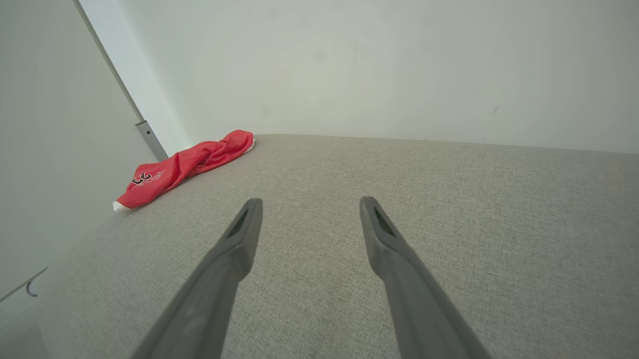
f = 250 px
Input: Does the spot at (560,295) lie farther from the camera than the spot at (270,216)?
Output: no
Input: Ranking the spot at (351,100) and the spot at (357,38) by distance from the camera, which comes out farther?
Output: the spot at (351,100)
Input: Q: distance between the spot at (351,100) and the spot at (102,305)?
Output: ~567 millimeters
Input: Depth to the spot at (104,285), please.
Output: ~278 millimeters
